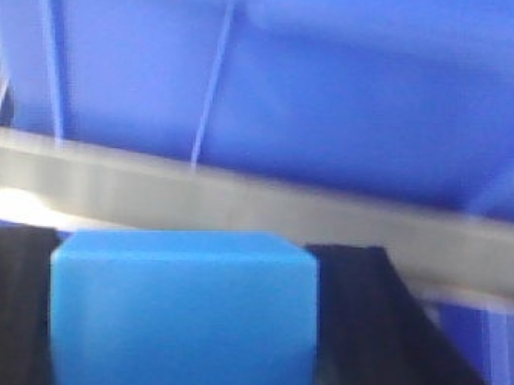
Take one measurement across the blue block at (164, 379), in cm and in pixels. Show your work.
Physical span ≈ 3.2 cm
Edge pixels: (54, 378), (311, 381)
Apparent span = √((311 - 54)² + (381 - 378)²) = 257 px
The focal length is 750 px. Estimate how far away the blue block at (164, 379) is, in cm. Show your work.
Distance from the camera = focal length × physical span / apparent span = 750 × 3.2 / 257 = 9.3 cm
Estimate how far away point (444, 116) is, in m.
0.297
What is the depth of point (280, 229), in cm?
36.7
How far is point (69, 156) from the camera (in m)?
0.374
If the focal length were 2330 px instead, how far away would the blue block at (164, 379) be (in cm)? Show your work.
Distance from the camera = focal length × physical span / apparent span = 2330 × 3.2 / 257 = 29.0 cm
